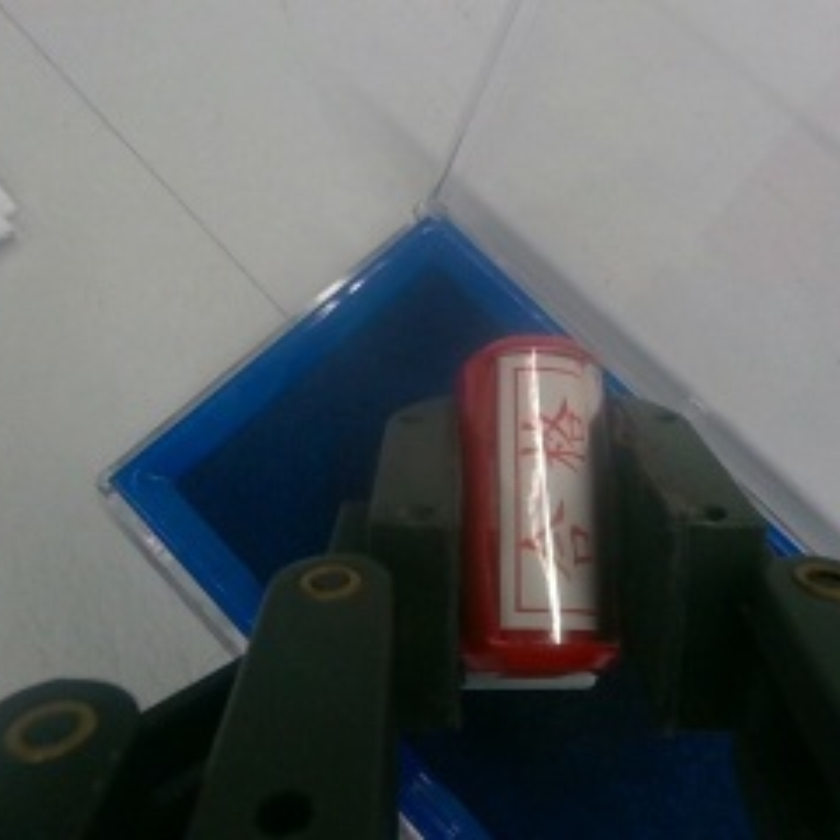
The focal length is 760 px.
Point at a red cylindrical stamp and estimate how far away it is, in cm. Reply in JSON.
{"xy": [530, 393], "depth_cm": 10.1}
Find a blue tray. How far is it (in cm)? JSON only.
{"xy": [554, 768], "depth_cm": 12.8}
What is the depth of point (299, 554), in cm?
13.5
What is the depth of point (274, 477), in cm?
13.9
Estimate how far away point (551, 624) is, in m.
0.089
